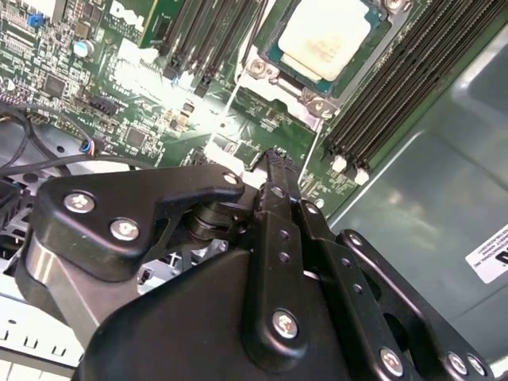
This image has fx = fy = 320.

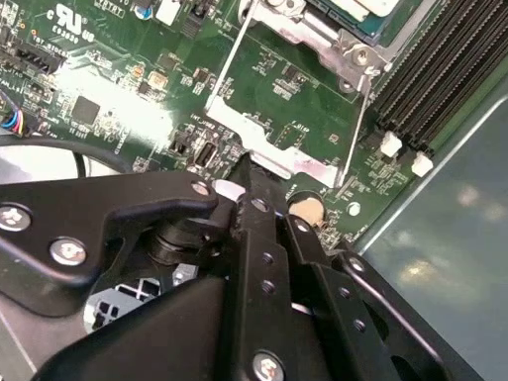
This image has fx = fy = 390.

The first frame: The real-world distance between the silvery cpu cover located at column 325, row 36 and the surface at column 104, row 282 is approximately 174 mm.
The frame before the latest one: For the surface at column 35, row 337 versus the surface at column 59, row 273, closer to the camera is the surface at column 59, row 273.
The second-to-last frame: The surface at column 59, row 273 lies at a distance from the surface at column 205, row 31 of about 162 mm.
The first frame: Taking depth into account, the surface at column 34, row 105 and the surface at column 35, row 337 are 157 mm apart.
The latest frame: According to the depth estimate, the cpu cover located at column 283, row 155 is 202 mm from the camera.
